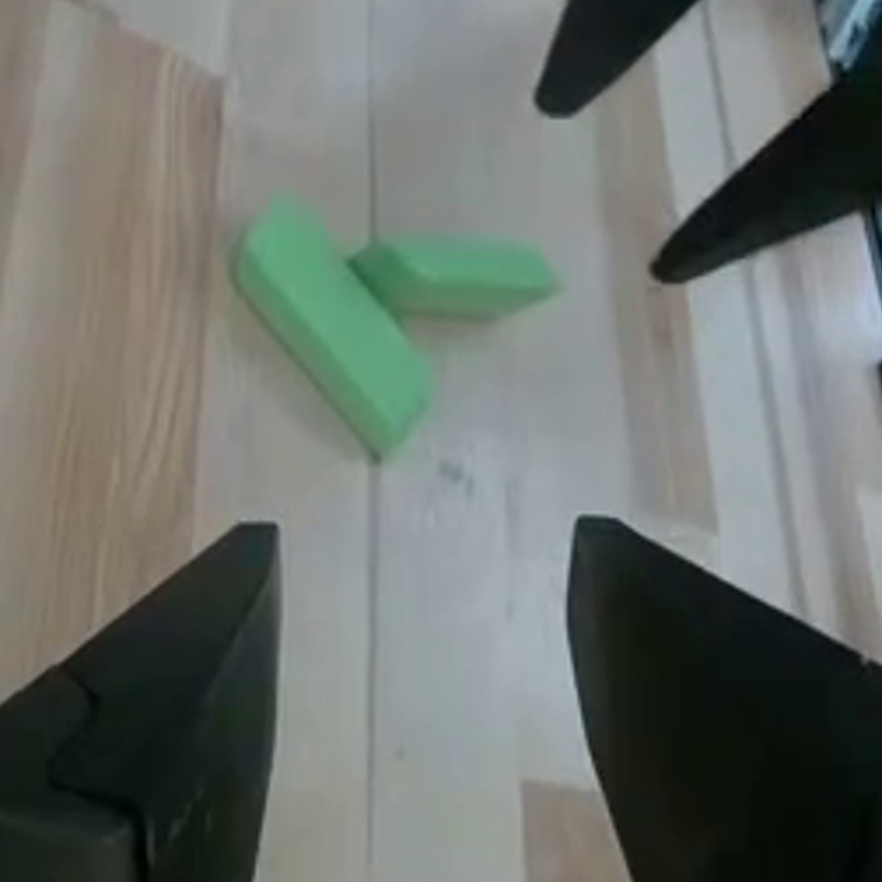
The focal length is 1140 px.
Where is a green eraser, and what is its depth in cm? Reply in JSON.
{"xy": [351, 351], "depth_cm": 24.7}
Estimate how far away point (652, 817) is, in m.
0.086
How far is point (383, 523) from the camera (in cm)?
25.0
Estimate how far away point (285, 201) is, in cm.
25.0
